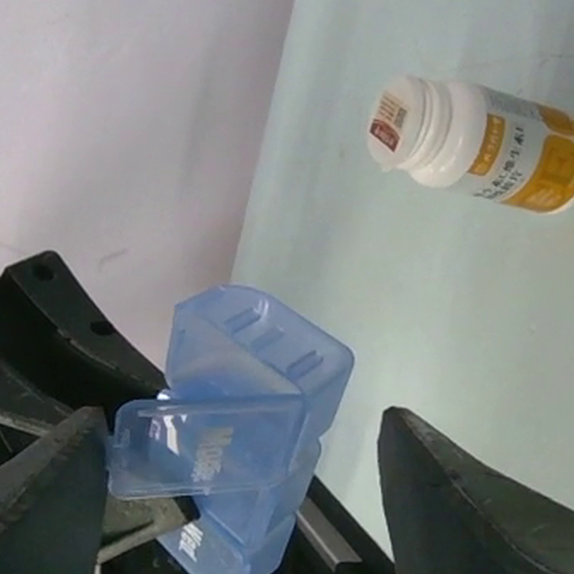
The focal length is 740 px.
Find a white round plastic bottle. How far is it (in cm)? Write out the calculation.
Position in the image: (480, 142)
Edge pixels: (470, 192), (495, 91)
Apparent span = √((495 − 470)² + (192 − 91)²) = 104 px
True span ≈ 4.5 cm
Depth = focal length × true span / apparent span = 740 × 4.5 / 104 = 32.0 cm
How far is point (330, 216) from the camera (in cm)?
58.7
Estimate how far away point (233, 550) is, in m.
0.182
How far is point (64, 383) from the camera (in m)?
0.252
